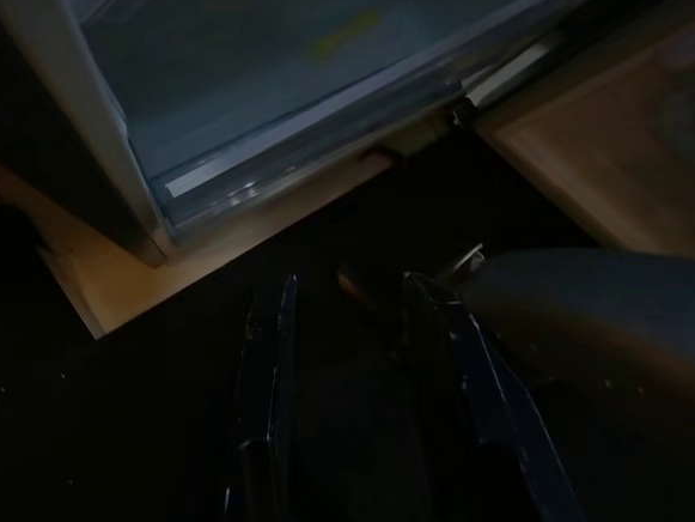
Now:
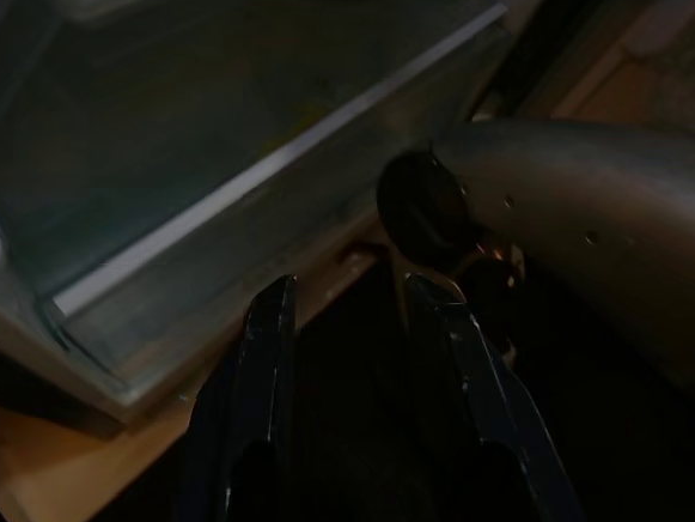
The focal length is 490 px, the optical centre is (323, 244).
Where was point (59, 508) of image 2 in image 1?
[113, 307]
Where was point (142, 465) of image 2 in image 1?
[178, 289]
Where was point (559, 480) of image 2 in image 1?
on the gripper
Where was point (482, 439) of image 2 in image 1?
on the gripper
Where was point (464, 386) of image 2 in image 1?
on the gripper
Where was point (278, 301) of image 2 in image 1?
on the gripper
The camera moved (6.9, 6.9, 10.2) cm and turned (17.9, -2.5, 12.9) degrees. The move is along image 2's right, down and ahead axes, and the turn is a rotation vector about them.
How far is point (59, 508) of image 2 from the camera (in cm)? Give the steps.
Same point in image 1: (113, 307)
Lens distortion: small
Without the rotation = (113, 307) rotated by (-17.9, 2.5, -12.9) degrees = (155, 520)
Parallax in x = 155 - 59 = 96 px
Pixels from centre = 155 - 323 = -168 px
Depth = (focal length × move right - pixels from centre × move ahead) / parallax = (490 × 6.9 - (-168) × 10.2) / 96 = (3381 - (-1713.6)) / 96 = 5094.6 / 96 = 53.1 cm
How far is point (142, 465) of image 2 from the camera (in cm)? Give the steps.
Same point in image 1: (178, 289)
Lens distortion: small
Without the rotation = (178, 289) rotated by (-17.9, 2.5, -12.9) degrees = (222, 483)
Parallax in x = 222 - 142 = 80 px
Pixels from centre = 222 - 323 = -101 px
Depth = (focal length × move right - pixels from centre × move ahead) / parallax = (490 × 6.9 - (-101) × 10.2) / 80 = (3381 - (-1030.2)) / 80 = 4411.2 / 80 = 55.1 cm
